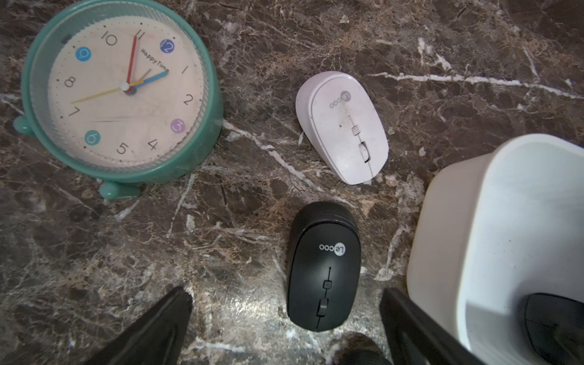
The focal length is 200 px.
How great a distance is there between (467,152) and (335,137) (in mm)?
150

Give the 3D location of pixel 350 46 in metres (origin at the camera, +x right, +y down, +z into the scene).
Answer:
(0.065, -0.125, 0.202)

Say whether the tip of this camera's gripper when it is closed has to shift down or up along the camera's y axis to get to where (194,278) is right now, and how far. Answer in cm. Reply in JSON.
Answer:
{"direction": "down", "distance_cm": 2.5}

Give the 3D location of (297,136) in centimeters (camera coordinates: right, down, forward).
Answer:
(1.1, -3.9, 19.0)

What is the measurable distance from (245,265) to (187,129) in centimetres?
11.3

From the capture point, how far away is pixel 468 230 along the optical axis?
130 millimetres

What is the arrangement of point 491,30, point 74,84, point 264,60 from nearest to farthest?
point 74,84 → point 264,60 → point 491,30

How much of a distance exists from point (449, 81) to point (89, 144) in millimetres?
323

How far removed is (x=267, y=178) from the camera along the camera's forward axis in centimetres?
18.4

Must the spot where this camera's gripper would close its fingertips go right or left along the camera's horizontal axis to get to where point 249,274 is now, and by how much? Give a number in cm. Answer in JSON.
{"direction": "left", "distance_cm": 3.1}

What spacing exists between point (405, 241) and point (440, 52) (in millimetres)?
187

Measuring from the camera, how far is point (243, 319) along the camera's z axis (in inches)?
6.80

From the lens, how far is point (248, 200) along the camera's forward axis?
18.1cm

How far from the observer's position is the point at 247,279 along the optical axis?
0.576 feet

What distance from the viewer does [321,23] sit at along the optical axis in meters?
0.201

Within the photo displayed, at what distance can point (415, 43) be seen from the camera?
0.210 meters

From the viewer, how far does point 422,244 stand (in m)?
0.175

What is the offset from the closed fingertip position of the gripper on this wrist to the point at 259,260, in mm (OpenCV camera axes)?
(-23, 13, 83)

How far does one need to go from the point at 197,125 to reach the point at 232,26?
0.108 m

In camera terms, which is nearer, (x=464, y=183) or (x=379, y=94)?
(x=464, y=183)

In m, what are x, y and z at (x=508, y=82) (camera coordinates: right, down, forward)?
(0.239, -0.100, 0.218)

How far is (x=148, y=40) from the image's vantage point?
152 millimetres

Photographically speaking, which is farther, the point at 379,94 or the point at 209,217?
the point at 379,94

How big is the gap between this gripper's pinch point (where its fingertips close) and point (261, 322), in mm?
102

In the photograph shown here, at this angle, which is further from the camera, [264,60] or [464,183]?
[264,60]

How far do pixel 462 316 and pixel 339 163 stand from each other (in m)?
0.119

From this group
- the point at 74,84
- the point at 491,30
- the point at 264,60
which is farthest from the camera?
the point at 491,30
